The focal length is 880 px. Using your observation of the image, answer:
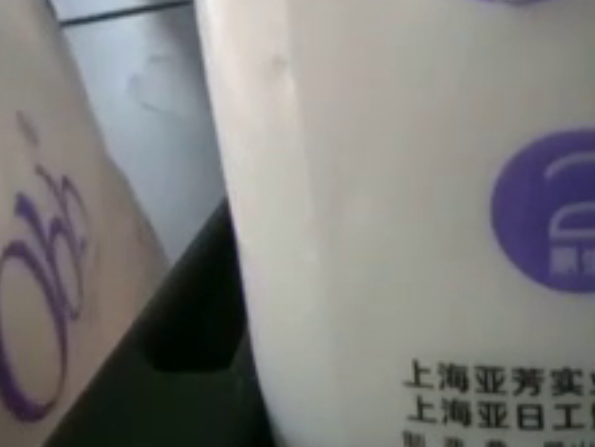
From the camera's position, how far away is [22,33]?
14.3cm

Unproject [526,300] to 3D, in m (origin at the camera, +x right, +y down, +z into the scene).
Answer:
(0.019, 0.006, 0.072)

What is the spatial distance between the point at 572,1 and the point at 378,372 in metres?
0.036

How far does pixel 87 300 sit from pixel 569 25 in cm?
9.5

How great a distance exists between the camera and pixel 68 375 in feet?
0.431

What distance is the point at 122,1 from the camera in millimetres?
480

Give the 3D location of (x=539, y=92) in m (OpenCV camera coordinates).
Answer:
(0.019, -0.010, 0.066)

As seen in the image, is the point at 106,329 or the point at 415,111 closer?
the point at 415,111

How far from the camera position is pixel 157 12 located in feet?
1.535

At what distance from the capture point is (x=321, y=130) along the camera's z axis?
0.240 ft

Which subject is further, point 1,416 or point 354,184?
point 1,416

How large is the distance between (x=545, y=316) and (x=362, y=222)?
17 mm

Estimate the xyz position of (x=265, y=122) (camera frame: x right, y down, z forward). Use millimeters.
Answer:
(-2, -8, 75)

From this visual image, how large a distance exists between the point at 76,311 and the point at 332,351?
0.066m

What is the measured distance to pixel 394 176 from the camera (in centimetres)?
7.2

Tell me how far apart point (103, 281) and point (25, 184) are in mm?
27

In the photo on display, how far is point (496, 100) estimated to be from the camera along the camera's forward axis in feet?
0.220

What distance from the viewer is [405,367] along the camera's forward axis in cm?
7.8

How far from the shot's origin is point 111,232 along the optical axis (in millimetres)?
158
